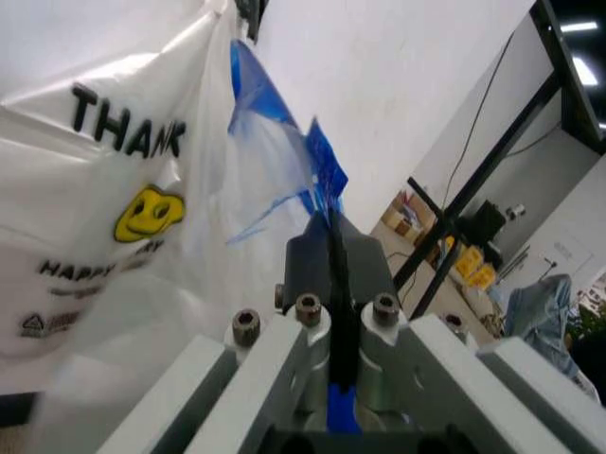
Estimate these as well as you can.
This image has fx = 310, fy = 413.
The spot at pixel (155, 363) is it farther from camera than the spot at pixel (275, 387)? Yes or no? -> yes
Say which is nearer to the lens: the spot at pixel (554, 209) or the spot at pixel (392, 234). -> spot at pixel (392, 234)
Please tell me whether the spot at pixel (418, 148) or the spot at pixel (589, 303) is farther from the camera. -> spot at pixel (589, 303)
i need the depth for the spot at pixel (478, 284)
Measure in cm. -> 428
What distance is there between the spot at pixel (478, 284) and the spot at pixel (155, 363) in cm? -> 463
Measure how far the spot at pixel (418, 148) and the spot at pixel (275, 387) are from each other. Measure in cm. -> 66
